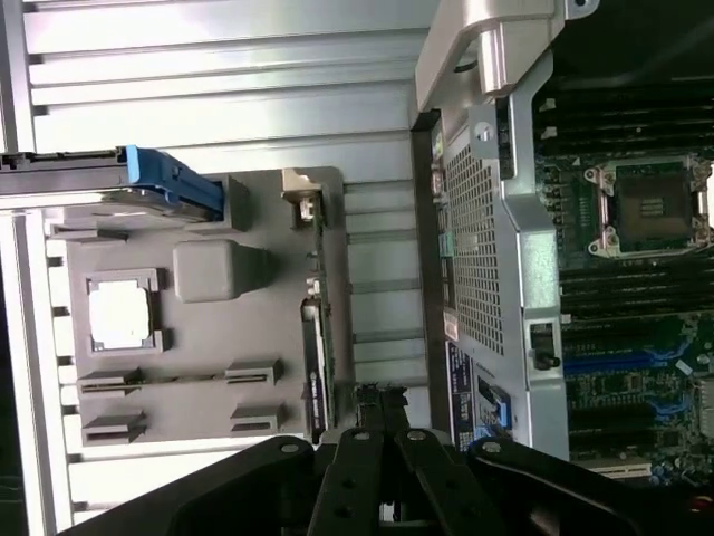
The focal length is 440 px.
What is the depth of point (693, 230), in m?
0.330
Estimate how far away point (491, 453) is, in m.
0.101
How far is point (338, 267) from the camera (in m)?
0.343
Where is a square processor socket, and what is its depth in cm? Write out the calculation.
Location: (653, 200)
Edges: (601, 209), (705, 204)
Span in the image = √((705 - 601)² + (209 - 204)²) = 104 px
Actual span ≈ 7.9 cm
Depth = focal length · actual span / span in the image = 440 · 7.9 / 104 = 33.4 cm
